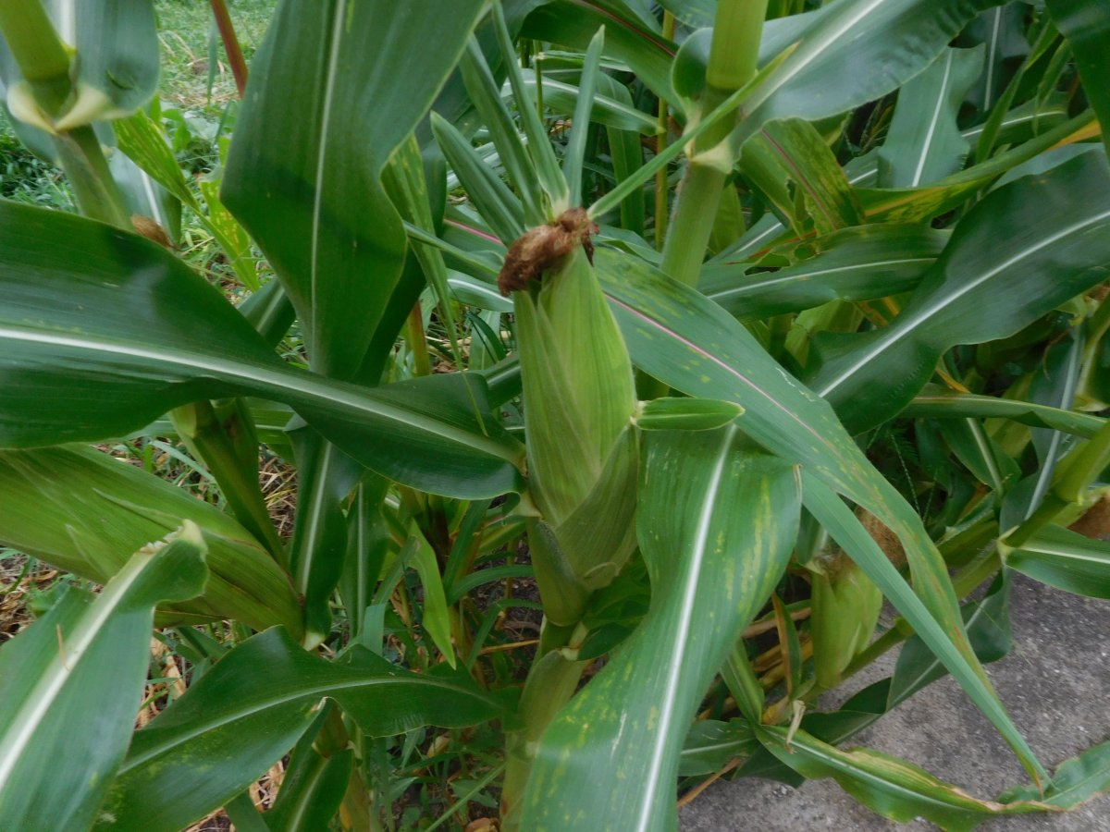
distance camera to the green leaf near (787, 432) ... 51 cm.
